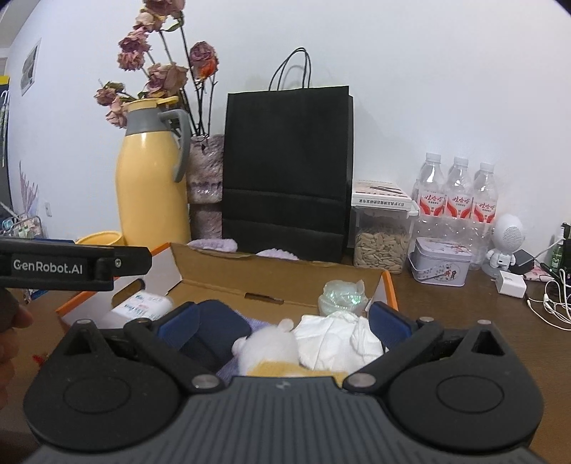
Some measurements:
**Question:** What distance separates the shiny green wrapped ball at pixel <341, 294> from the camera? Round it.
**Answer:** 12 in

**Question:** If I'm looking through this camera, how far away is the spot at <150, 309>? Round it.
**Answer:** 11 in

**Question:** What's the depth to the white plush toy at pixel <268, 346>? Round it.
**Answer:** 9 in

